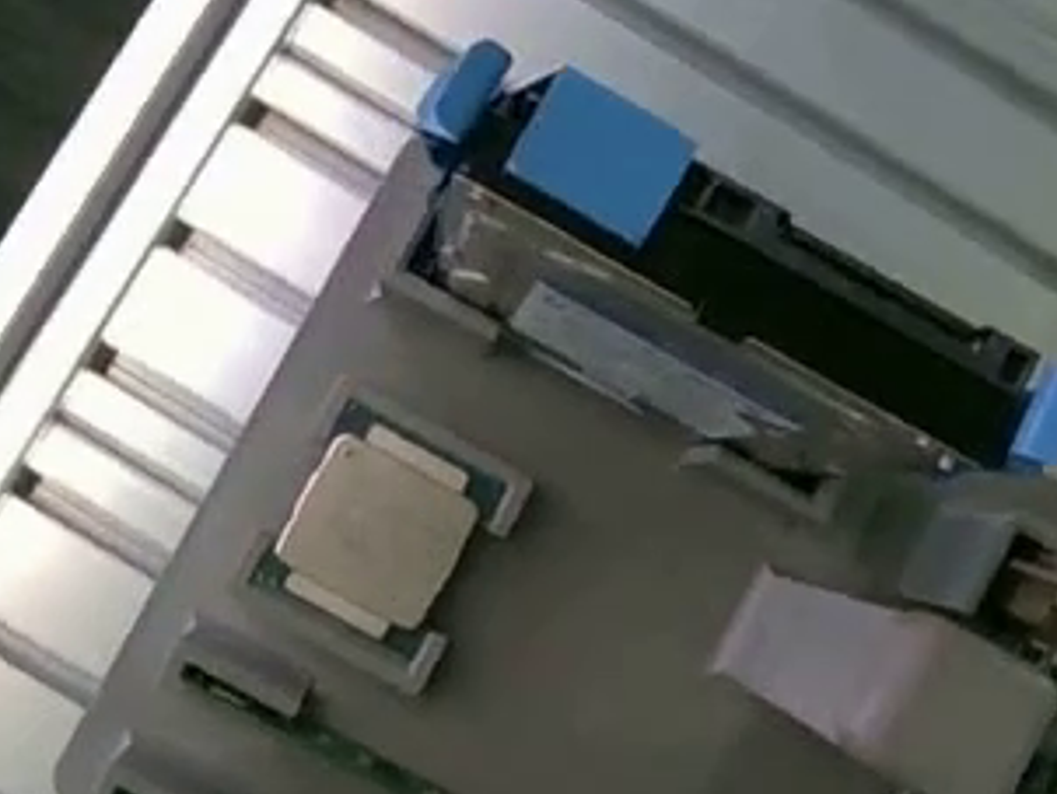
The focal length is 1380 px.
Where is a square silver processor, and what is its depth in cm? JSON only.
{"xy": [379, 522], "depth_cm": 35.9}
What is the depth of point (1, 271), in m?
0.380
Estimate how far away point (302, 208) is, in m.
0.381
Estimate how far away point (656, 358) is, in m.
0.280
